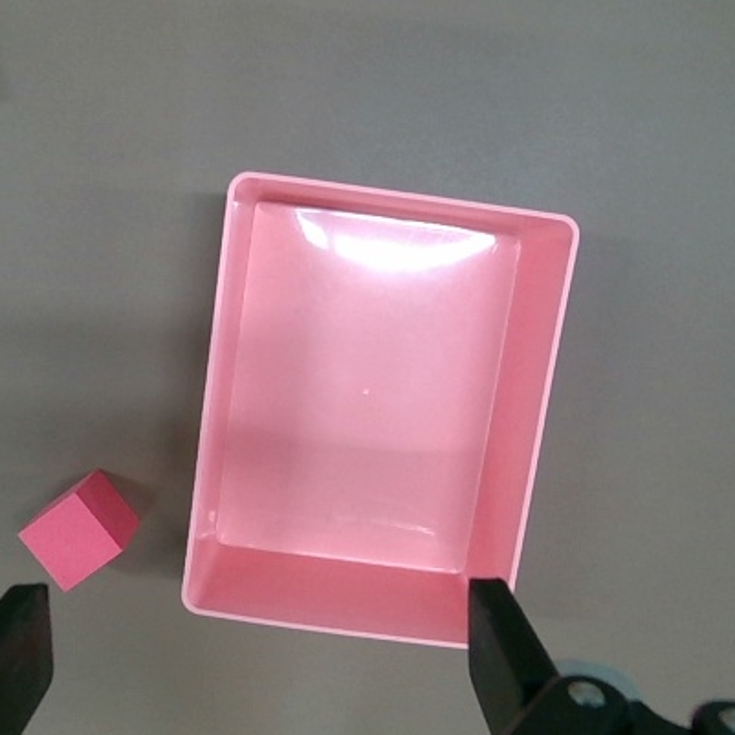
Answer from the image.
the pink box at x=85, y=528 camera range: 55.3 cm
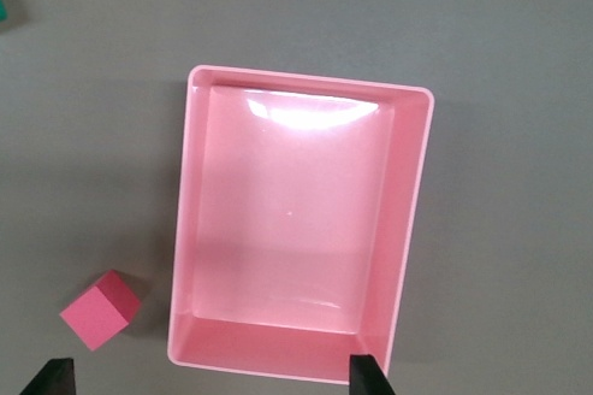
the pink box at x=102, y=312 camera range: 54.6 cm
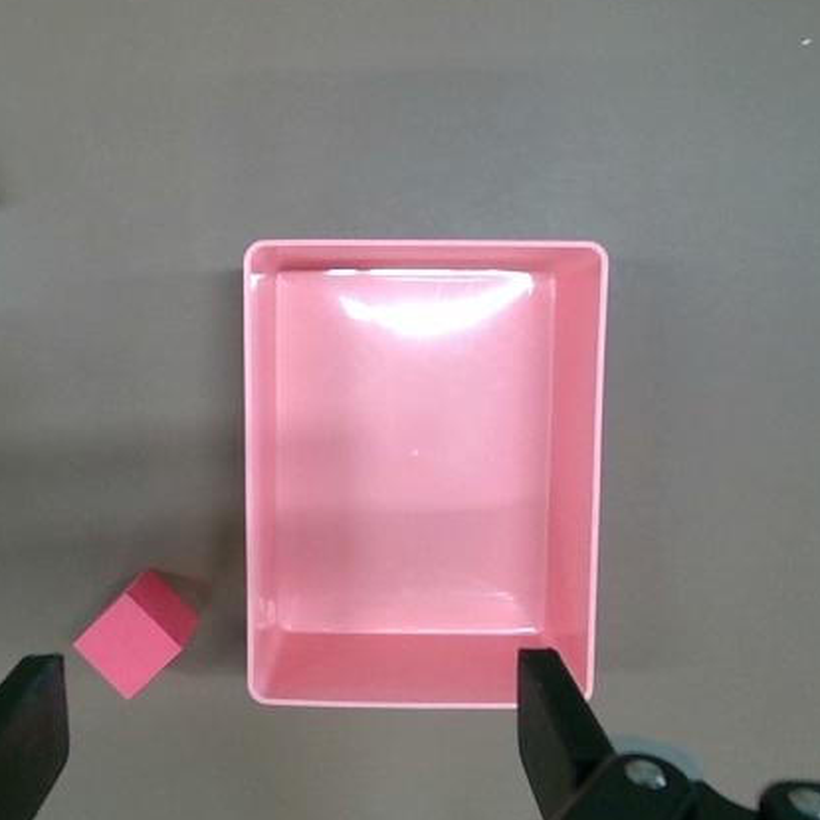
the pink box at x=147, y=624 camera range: 57.2 cm
